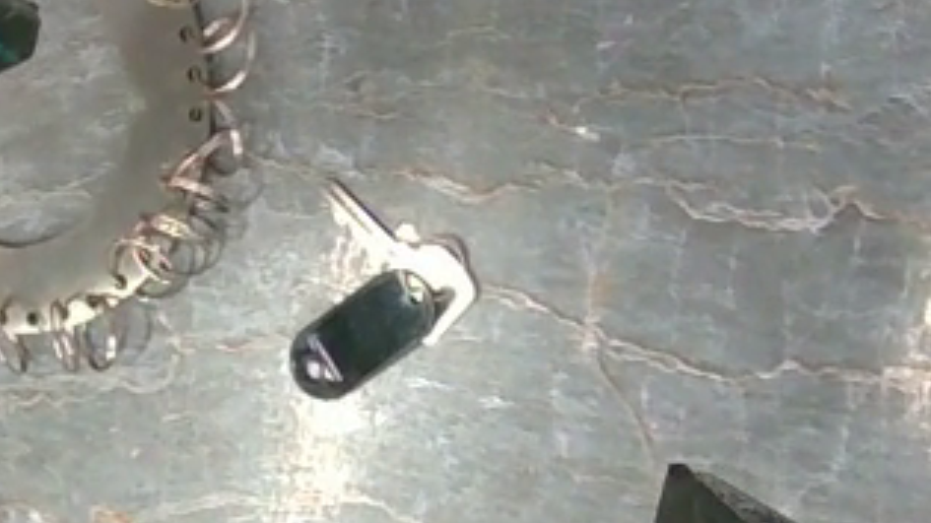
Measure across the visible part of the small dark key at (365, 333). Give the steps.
True size ~ 4.8 cm
Edge pixels: (296, 383), (429, 288)
Size in pixels = sqrt((429 - 296)**2 + (383 - 288)**2) = 163 px
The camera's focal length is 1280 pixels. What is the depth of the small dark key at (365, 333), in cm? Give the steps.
Distance = focal length * true size / size in pixels = 1280 * 4.8 / 163 = 37.7 cm
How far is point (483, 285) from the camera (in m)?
0.343
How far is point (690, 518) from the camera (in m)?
0.136
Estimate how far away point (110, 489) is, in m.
0.396
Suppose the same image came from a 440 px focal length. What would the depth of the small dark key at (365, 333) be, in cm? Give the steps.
Distance = focal length * true size / size in pixels = 440 * 4.8 / 163 = 13.0 cm
